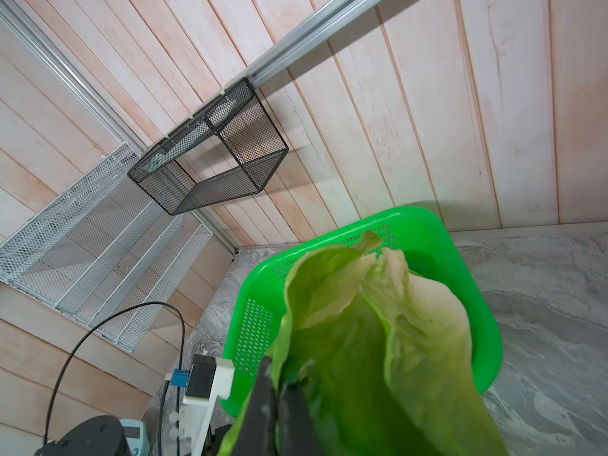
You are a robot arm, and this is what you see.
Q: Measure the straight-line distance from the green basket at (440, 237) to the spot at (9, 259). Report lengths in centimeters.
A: 73.3
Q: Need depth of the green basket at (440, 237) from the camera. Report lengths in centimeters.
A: 36.5
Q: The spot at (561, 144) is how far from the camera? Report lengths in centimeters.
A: 35.2
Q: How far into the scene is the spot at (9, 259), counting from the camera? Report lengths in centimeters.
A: 41.9
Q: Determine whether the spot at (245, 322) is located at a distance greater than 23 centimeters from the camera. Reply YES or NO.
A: YES.
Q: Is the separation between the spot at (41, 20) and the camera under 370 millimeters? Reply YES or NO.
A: NO.
